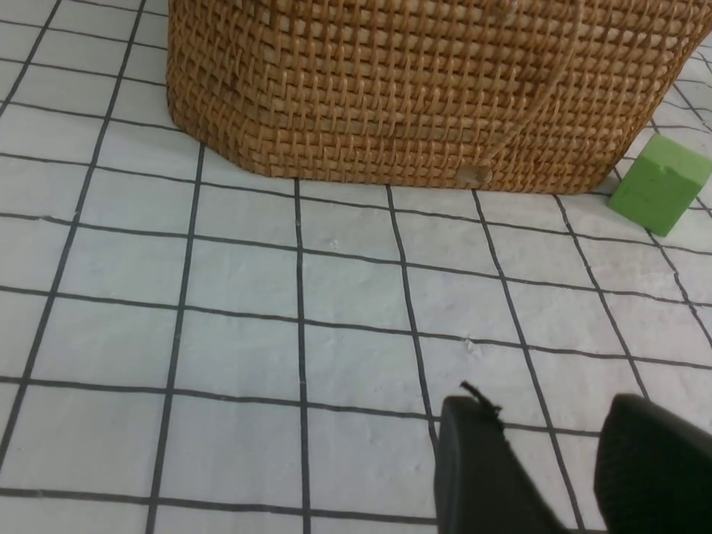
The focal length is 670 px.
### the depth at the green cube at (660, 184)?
about 33.8 cm

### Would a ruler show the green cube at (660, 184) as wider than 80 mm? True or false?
false

